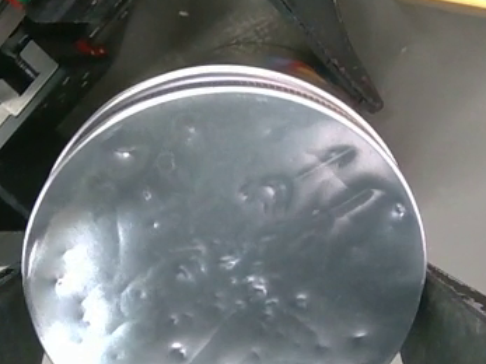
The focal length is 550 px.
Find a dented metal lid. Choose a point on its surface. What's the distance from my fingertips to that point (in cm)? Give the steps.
Where the fingertips would meet: at (221, 268), depth ≈ 14.9 cm
Dented metal lid: at (224, 259), depth ≈ 11.4 cm
Forward = object depth - fingertip depth = 11.4 - 14.9 = -3.5 cm
Right of the fingertips ≈ 0.2 cm
Down from the fingertips ≈ -0.7 cm
Total distance = √(forward² + right² + down²) = √((-3.5)² + 0.2² + (-0.7)²) = 3.6 cm
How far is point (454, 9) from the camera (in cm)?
17.5
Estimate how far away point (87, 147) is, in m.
0.10
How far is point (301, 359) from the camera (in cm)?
12.1
